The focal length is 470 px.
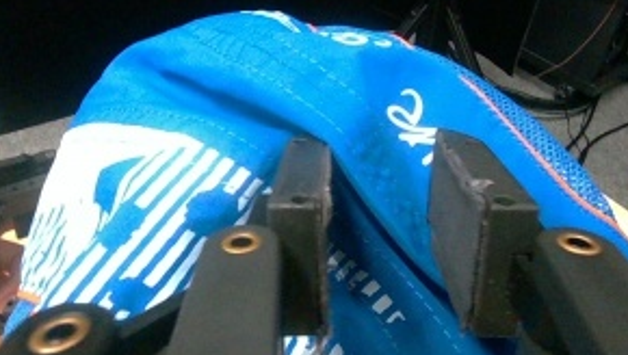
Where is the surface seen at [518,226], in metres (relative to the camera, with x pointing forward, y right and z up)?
(0.073, 0.032, -0.008)

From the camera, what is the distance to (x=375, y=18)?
1.427 metres

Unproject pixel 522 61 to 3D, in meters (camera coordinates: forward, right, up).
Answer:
(1.508, 0.693, 0.384)

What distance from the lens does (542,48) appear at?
55.27 inches

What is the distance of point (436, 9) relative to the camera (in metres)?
1.453

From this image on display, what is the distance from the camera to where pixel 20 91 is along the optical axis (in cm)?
95.5

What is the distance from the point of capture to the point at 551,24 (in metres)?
1.342

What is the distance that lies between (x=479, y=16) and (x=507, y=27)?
0.352ft

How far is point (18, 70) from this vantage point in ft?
3.023

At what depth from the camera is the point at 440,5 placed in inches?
56.90

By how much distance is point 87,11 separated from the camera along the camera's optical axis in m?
0.928

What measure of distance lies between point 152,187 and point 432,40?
5.075ft

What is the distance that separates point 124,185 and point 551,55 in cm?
154.4

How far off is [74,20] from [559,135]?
1387mm

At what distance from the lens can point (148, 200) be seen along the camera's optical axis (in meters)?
0.103

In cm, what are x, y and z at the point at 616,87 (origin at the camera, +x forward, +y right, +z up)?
(165.6, 111.1, 32.9)

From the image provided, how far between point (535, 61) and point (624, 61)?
1.296 feet
